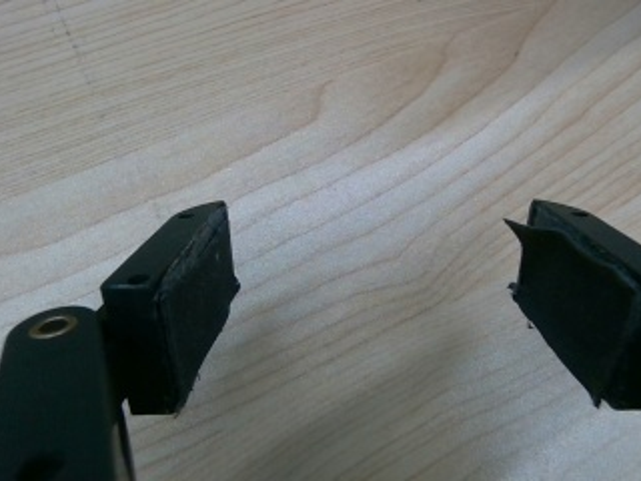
Depth of the point at (633, 203) from the viewer? Use millimetres. A rough figure will do. -> 133
distance camera the point at (633, 271)
Use millimetres. A rough figure will do. -> 68
Give me the range from the camera to the point at (491, 35). Use millimetres. A rough figure will do. -> 162
Depth of the point at (447, 321) from the viewer? Use millimetres. A rough figure will do. -> 117
